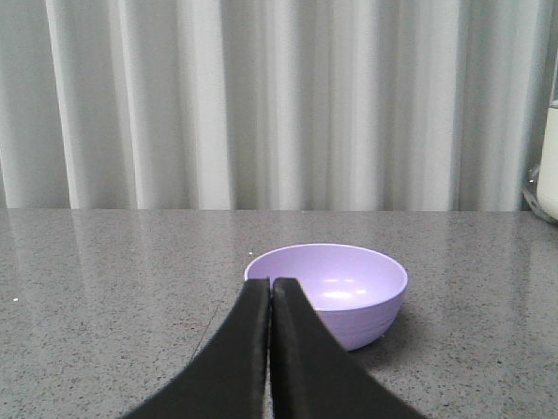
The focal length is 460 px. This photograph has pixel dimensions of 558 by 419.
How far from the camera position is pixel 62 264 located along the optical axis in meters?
0.586

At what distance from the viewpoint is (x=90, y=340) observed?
1.355ft

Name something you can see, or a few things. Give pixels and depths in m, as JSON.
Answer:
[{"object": "white appliance", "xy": [556, 165], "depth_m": 0.630}, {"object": "bowl", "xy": [334, 291], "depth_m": 0.444}]

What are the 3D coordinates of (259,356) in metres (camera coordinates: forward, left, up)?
(0.081, 0.003, -0.025)

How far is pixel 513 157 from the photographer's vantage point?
2.460 ft

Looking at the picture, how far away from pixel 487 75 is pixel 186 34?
49.1cm

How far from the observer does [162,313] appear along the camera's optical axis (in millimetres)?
456

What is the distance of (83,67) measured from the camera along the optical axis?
793mm

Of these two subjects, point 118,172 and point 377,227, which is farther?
point 118,172

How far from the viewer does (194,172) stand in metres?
0.835

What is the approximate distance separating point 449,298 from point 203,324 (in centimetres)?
24.1

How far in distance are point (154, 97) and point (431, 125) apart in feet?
1.520

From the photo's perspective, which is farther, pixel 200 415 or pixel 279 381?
pixel 279 381

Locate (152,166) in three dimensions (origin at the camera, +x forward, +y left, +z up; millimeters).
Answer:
(819, 223, 76)

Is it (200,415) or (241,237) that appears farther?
(241,237)

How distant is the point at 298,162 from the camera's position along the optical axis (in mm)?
782

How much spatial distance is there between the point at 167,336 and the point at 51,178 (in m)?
0.591

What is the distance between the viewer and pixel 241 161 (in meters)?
0.807
